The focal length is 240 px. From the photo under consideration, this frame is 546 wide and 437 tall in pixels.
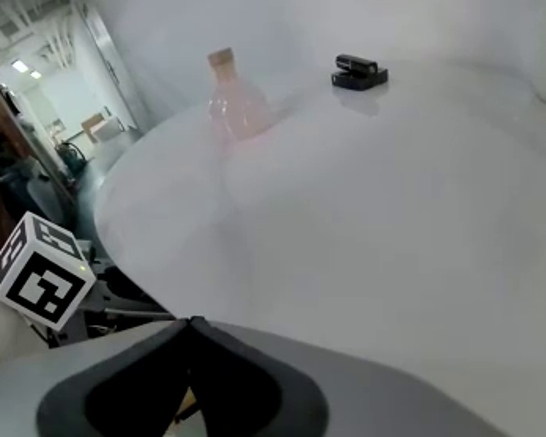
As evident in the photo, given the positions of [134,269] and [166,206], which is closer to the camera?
[134,269]

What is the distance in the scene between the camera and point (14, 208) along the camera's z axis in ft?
3.172

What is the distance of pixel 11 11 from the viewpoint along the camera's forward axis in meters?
1.046

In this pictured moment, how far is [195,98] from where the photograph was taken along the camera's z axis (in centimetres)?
118.6

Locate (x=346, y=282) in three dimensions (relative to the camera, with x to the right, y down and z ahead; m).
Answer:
(0.041, 0.035, 0.135)

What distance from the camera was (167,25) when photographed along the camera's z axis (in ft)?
2.942

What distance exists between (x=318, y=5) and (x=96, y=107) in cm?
388.1

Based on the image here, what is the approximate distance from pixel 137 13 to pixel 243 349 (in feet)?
5.650

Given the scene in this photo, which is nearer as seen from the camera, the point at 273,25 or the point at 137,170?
the point at 137,170

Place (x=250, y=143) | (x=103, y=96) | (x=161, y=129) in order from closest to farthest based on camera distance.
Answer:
(x=250, y=143) → (x=161, y=129) → (x=103, y=96)

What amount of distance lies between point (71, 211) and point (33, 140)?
0.854 meters

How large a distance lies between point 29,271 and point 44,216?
173.9 cm

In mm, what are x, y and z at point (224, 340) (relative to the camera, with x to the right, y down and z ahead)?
(-17, 48, 87)

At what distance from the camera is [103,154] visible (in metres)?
2.781

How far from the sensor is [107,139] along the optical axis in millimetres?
3097

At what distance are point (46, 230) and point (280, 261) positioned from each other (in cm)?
19.8

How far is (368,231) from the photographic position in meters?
0.157

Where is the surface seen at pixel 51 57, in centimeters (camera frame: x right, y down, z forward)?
(-309.5, -248.2, 204.4)

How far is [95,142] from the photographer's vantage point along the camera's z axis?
2.959m

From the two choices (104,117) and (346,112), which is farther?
(104,117)

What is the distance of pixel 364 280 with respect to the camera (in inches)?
5.30

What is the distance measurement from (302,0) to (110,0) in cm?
168.1

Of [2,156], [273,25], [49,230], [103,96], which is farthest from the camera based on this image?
[103,96]
